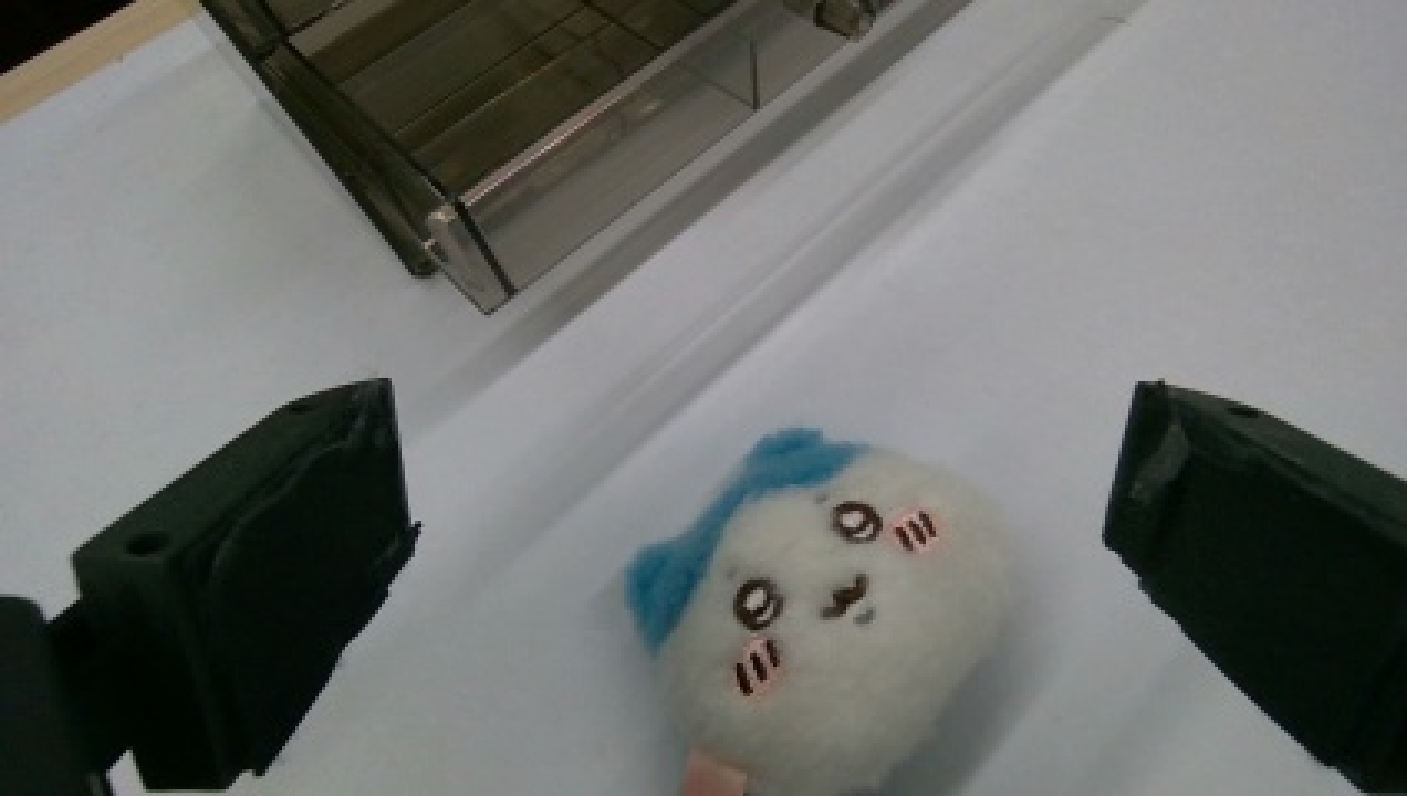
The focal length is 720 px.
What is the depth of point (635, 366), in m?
0.180
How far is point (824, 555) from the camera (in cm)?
11.5
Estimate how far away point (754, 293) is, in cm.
18.5
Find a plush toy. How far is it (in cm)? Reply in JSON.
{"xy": [817, 605], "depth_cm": 11.1}
